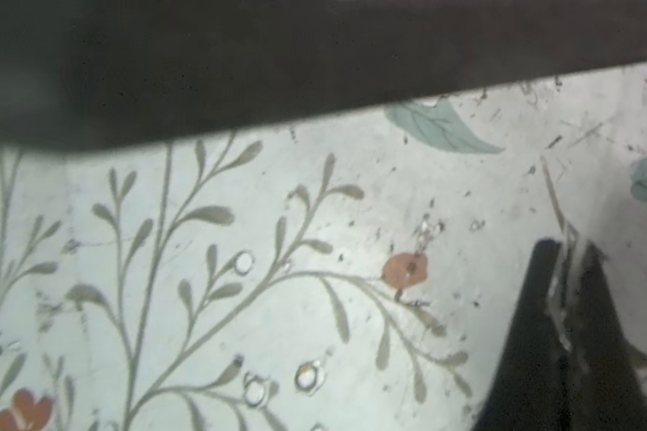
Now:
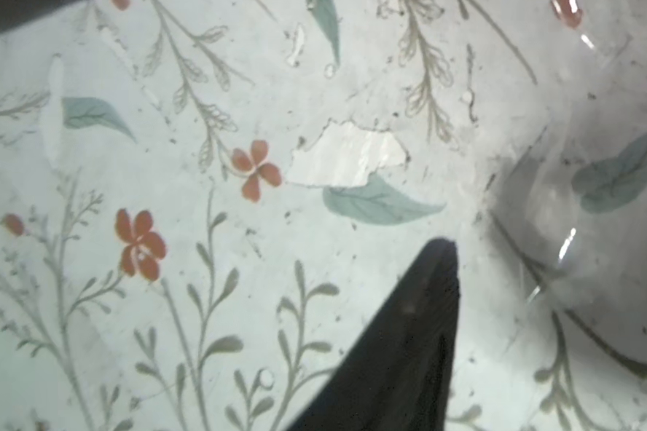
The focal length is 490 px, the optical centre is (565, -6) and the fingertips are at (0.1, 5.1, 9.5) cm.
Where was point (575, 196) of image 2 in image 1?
[628, 180]
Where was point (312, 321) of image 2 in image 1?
[321, 218]
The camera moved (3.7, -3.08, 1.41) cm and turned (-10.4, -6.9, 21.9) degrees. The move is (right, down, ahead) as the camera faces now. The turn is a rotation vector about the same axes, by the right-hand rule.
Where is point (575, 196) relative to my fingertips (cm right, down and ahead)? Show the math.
Same point in image 1: (628, 180)
Lens distortion: small
Without the rotation = (628, 180) rotated by (10.4, 6.9, -21.9) degrees = (732, 43)
Shift in x = 732 - 575 = 157 px
Pixels from centre = 732 - 565 = 167 px
Depth = (focal length · move right - pixels from centre · move ahead) / shift = (490 · 3.7 - 167 · 1.41) / 157 = (1813 - 235.47) / 157 = 1577.53 / 157 = 10.0 cm
Right of the camera ≈ 0.2 cm
Down from the camera ≈ 3.9 cm
Offset = (right, down, depth) - fingertips = (0.2, 3.9, 10.0) - (0.1, 5.1, 9.5) = (0.1, -1.2, 0.5) cm
Would the fingertips close on that exact spot? maybe
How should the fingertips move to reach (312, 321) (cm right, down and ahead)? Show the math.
Same point in image 1: (321, 218)
Lens distortion: small
Without the rotation = (321, 218) rotated by (10.4, 6.9, -21.9) degrees = (477, 168)
Shift in x = 477 - 312 = 165 px
Pixels from centre = 477 - 565 = -88 px
Depth = (focal length · move right - pixels from centre · move ahead) / shift = (490 · 3.7 - (-88) · 1.41) / 165 = (1813 - (-124.08)) / 165 = 1937.08 / 165 = 11.7 cm
Right of the camera ≈ -6.1 cm
Down from the camera ≈ 7.3 cm
Offset = (right, down, depth) - fingertips = (-6.1, 7.3, 11.7) - (0.1, 5.1, 9.5) = (-6.2, 2.2, 2.2) cm
Would the fingertips close on that exact spot? no
